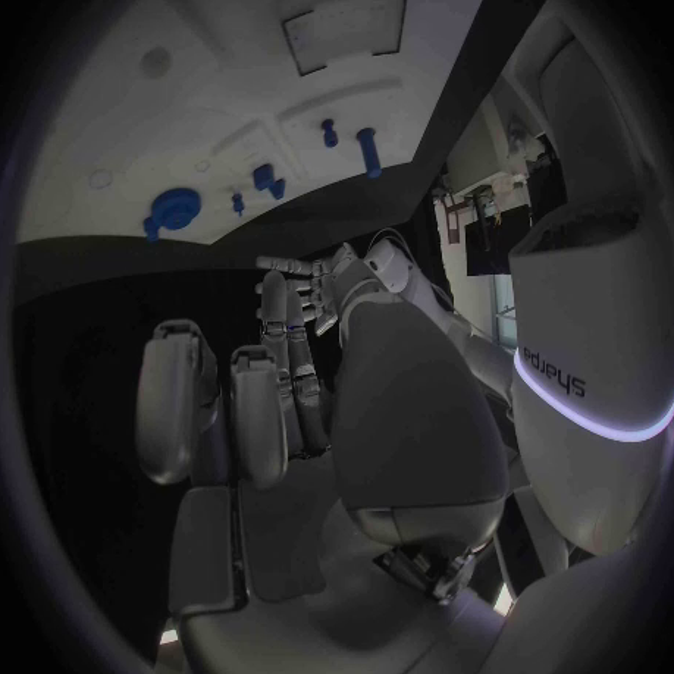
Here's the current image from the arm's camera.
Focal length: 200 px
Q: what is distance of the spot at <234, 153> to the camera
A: Approx. 144 mm
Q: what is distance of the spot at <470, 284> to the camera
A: Approx. 2449 mm
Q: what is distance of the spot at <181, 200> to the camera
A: Approx. 154 mm
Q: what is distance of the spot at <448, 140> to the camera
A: Approx. 202 mm
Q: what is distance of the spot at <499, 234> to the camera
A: Approx. 882 mm
